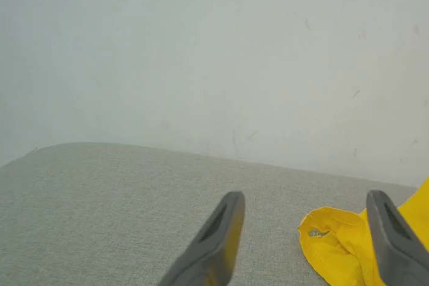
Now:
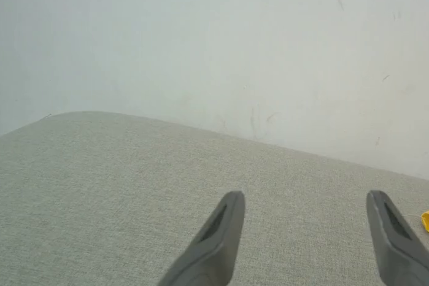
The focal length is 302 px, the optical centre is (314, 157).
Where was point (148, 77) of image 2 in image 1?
[131, 106]
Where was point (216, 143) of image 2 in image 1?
[199, 165]
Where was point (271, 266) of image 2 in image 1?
[253, 274]
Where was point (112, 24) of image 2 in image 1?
[93, 57]
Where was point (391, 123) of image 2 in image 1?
[366, 134]
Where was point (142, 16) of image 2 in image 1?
[122, 49]
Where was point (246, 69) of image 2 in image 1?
[225, 93]
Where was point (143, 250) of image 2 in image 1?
[133, 268]
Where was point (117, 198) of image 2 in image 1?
[107, 223]
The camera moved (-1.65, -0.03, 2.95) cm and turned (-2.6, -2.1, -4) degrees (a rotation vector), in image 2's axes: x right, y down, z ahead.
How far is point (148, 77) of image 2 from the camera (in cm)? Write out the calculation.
In image 1: (131, 106)
Lens distortion: small
Without the rotation = (131, 106) rotated by (2.6, 2.1, 4) degrees = (149, 81)
Shift in y = 81 - 77 = 4 px, too small to triangulate
Estimated depth ≈ 57.8 cm
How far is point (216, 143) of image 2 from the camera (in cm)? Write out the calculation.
In image 1: (199, 165)
Lens distortion: small
Without the rotation = (199, 165) rotated by (2.6, 2.1, 4) degrees = (212, 144)
Shift in x = 212 - 216 = -4 px, too small to triangulate
Estimated depth ≈ 42.9 cm
